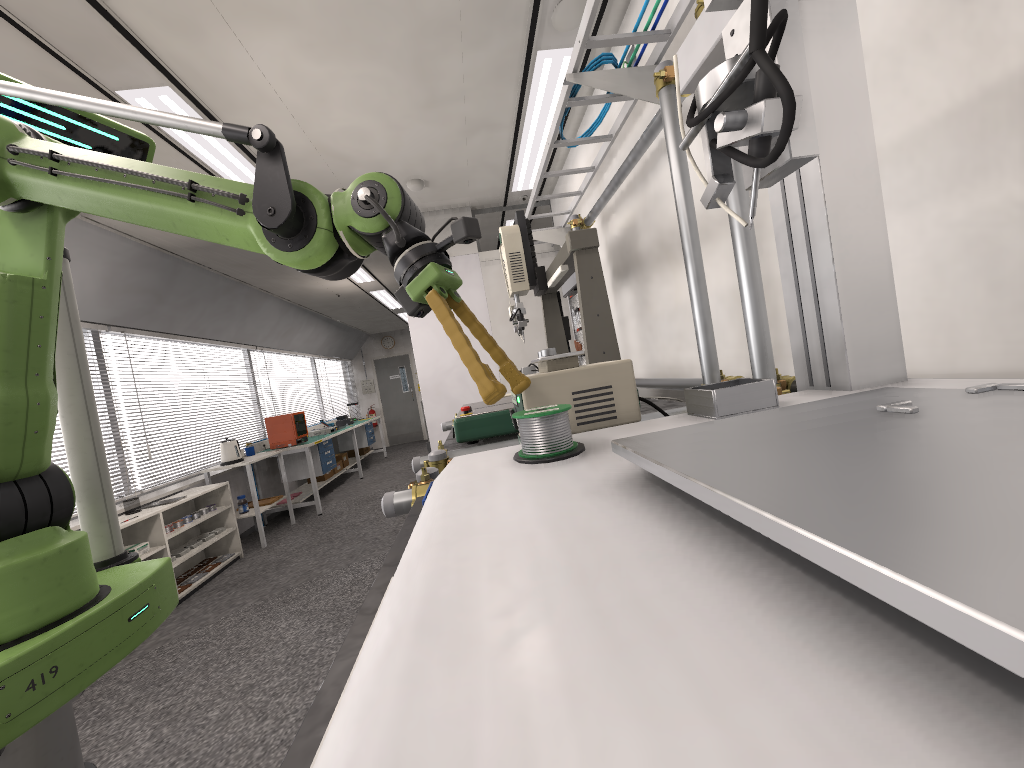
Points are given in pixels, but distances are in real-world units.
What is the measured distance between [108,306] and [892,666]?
4102 mm

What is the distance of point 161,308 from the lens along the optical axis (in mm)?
3141

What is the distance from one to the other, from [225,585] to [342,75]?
334.8 cm

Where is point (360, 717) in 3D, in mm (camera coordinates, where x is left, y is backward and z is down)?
(50, -122, 109)

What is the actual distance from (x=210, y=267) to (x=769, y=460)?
4335 millimetres

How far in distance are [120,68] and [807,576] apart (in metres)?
2.365

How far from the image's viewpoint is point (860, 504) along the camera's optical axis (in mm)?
128

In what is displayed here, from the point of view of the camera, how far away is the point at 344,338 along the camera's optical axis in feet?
23.410

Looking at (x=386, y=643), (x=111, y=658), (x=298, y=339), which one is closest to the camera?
(x=386, y=643)

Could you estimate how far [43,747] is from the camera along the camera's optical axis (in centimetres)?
55.1

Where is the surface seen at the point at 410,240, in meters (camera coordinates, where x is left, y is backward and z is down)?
(0.115, -0.418, -0.162)

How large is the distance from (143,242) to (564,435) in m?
3.678

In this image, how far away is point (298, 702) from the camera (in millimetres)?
1536

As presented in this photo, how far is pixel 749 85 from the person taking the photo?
0.344 metres

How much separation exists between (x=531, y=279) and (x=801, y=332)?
1.189m

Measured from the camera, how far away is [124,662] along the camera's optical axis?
6.613 ft

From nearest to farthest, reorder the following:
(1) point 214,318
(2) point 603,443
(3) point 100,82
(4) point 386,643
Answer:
1. (4) point 386,643
2. (2) point 603,443
3. (3) point 100,82
4. (1) point 214,318

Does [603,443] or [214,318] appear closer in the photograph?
[603,443]

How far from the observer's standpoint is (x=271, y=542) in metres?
3.490

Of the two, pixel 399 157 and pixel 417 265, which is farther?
pixel 399 157

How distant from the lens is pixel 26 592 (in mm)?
521

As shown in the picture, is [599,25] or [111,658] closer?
[111,658]

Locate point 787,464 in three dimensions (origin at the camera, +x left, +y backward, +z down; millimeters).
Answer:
(-130, -175, 38)
